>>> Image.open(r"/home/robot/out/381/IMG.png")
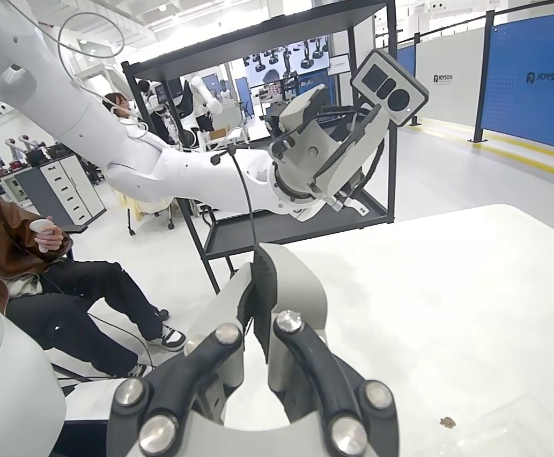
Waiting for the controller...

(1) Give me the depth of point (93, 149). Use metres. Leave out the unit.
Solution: 0.378
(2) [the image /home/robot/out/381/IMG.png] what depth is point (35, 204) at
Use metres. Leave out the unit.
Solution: 2.163
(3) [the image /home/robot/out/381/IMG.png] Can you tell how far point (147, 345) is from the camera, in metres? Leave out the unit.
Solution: 1.063
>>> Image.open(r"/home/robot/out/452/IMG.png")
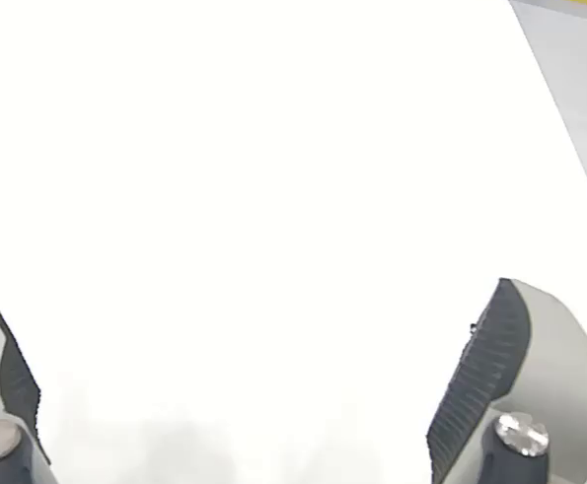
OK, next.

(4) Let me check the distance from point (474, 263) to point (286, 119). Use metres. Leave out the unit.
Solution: 0.140
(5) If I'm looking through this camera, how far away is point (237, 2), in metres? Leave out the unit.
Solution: 0.364
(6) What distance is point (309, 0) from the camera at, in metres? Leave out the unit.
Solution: 0.384
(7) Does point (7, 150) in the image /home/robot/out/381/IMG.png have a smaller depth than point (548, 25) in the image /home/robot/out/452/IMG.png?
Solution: No
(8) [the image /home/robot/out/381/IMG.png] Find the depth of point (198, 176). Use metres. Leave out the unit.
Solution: 0.399
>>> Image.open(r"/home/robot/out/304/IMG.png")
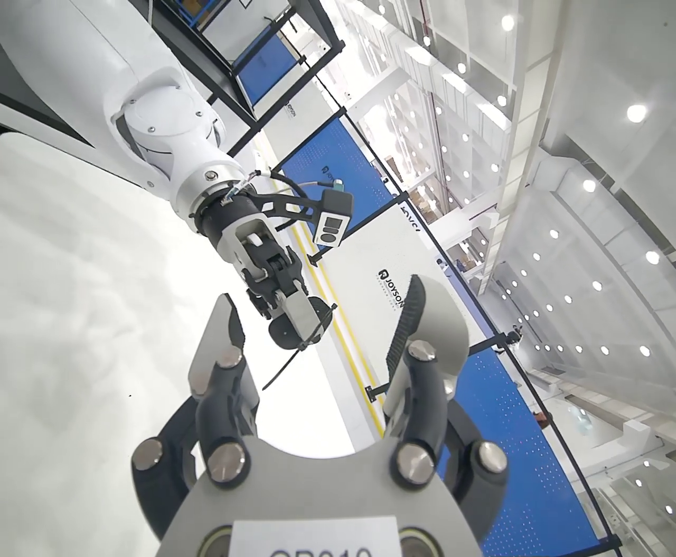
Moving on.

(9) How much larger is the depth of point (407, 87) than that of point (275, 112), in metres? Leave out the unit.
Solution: 4.075
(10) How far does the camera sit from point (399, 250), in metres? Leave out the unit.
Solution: 1.749
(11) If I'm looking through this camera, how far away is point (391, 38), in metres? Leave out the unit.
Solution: 4.138
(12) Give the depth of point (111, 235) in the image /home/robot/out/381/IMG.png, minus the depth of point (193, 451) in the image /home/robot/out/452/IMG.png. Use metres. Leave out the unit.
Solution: 2.001
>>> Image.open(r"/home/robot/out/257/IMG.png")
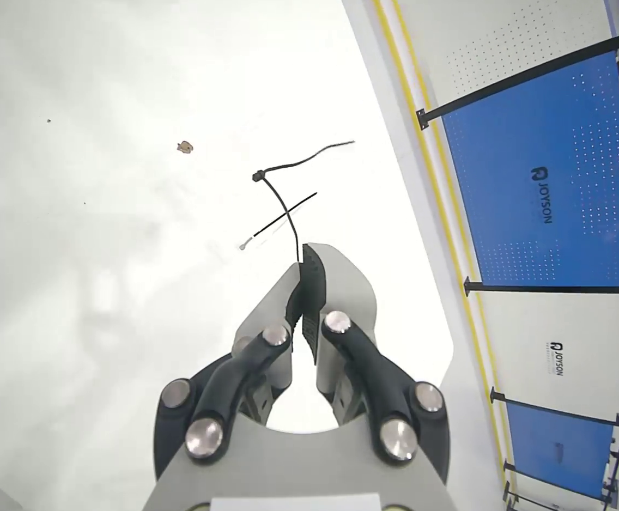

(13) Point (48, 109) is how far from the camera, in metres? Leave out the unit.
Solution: 0.177
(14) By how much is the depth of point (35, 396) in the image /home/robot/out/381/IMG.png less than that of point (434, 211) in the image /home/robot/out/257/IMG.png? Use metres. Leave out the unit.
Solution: 1.740
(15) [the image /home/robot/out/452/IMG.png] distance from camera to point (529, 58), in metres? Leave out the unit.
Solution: 0.399
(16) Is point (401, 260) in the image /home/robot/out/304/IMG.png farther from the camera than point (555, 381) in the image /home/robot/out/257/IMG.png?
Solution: No
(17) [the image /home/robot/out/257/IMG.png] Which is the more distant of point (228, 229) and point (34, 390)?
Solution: point (228, 229)
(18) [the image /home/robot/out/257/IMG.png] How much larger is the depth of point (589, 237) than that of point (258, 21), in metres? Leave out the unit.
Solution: 1.238
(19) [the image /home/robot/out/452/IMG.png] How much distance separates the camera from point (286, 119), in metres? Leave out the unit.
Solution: 0.301
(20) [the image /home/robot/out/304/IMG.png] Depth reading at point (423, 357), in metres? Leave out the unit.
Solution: 0.083
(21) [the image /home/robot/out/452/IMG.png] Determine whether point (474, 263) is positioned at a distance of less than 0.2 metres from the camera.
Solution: No
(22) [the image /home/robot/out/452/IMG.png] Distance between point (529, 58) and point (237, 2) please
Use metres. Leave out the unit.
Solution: 0.241
